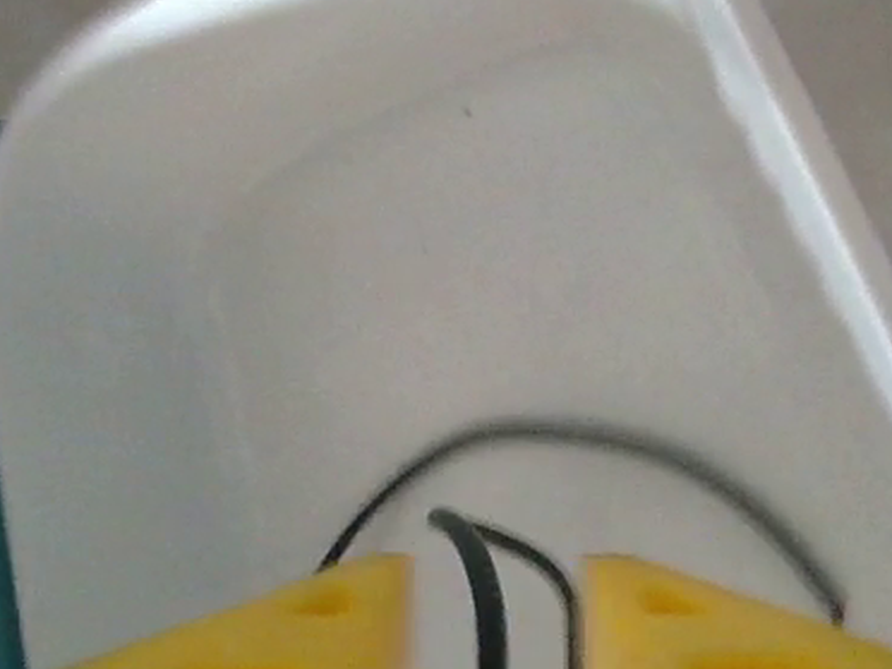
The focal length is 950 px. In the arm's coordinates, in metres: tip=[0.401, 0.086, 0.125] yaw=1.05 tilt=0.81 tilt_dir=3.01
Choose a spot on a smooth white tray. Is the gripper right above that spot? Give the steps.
Smooth white tray: pixel (205, 260)
Where the gripper would land: (693, 557)
Error right in the picture ≈ -0.120 m
Error up in the picture ≈ 0.072 m
Picture right, in the arm's axes = (cos(yaw), sin(yaw)) = (cos(1.05), sin(1.05)) = (0.498, 0.867)
Picture up, in the arm's axes = (-sin(yaw), cos(yaw)) = (-0.867, 0.498)
Move = error right × picture right + error up × picture up = -0.120 × (0.498, 0.867) + 0.072 × (-0.867, 0.498) = (-0.122, -0.068) m
Target = tip + move = (0.401, 0.086) + (-0.122, -0.068) = (0.279, 0.018) m
Distance to move = √((-0.122)² + (-0.068)²) = 0.140 m
Lined up (within 0.02 m)? 0.140 ≥ 0.02, so no
